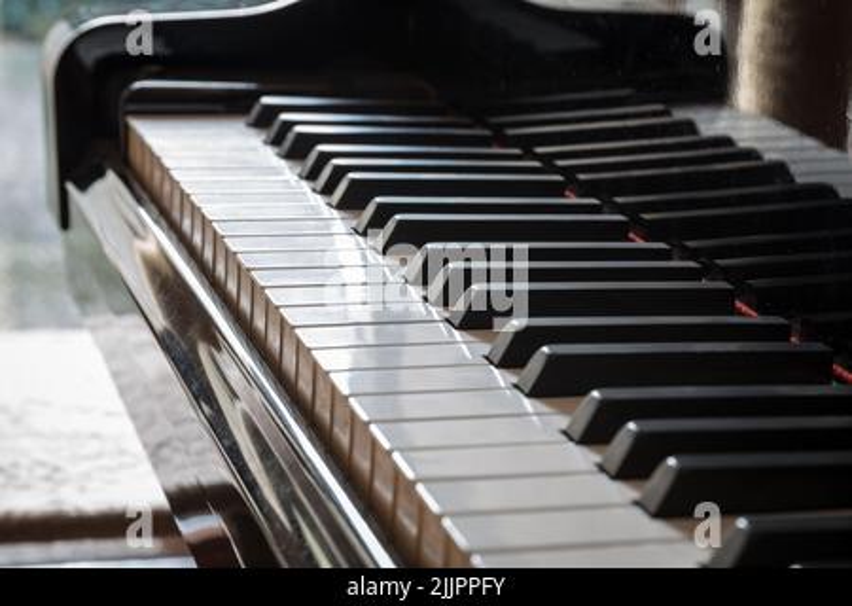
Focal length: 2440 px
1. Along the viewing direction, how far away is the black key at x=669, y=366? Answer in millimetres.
716
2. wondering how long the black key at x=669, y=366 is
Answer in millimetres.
90
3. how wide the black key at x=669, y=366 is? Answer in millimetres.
12
